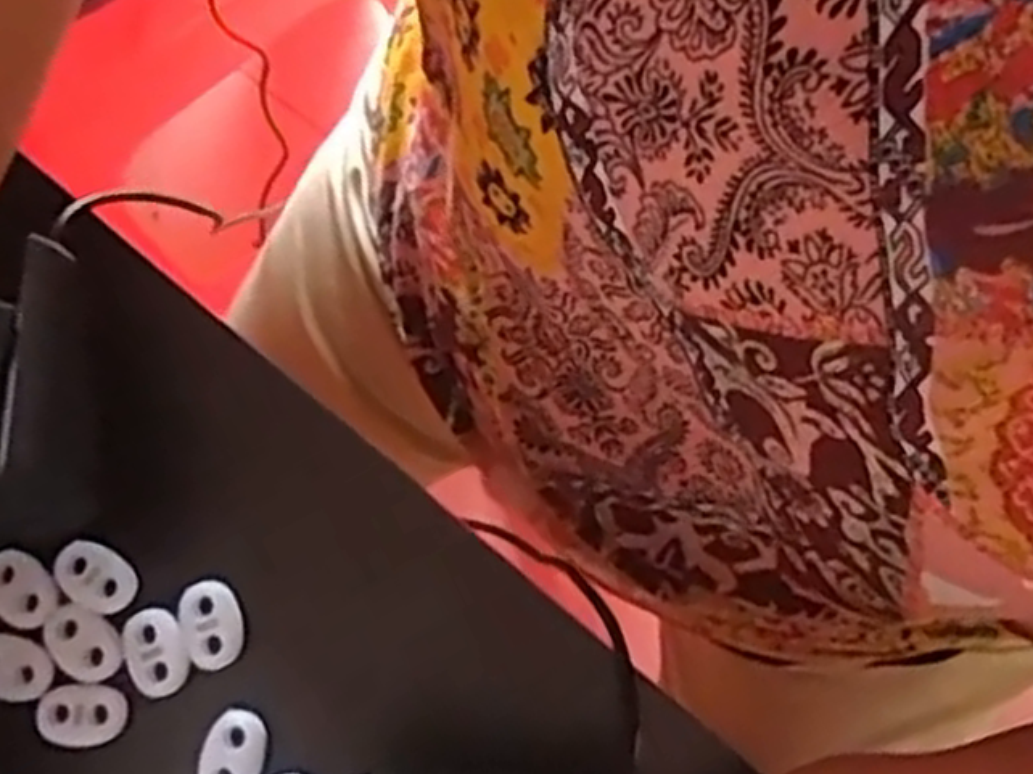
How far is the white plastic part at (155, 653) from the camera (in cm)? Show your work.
Edge pixels: (155, 608), (155, 699)
Actual span ~ 2.4 cm
Span in pixels = 699 - 608 = 91 px
Focal length ~ 1150 px
Distance from the camera = focal length * actual span / span in pixels = 1150 * 2.4 / 91 = 30.3 cm
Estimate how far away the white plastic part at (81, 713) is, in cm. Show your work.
Edge pixels: (34, 715), (129, 715)
Actual span ~ 2.4 cm
Span in pixels = 129 - 34 = 95 px
Distance from the camera = focal length * actual span / span in pixels = 1150 * 2.4 / 95 = 29.1 cm
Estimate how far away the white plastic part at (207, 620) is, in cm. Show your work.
Edge pixels: (212, 579), (212, 673)
Actual span ~ 2.5 cm
Span in pixels = 673 - 579 = 94 px
Distance from the camera = focal length * actual span / span in pixels = 1150 * 2.5 / 94 = 30.6 cm
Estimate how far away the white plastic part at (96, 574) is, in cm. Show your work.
Edge pixels: (54, 559), (136, 596)
Actual span ~ 2.4 cm
Span in pixels = sqrt((136 - 54)**2 + (596 - 559)**2) = 90 px
Distance from the camera = focal length * actual span / span in pixels = 1150 * 2.4 / 90 = 30.7 cm
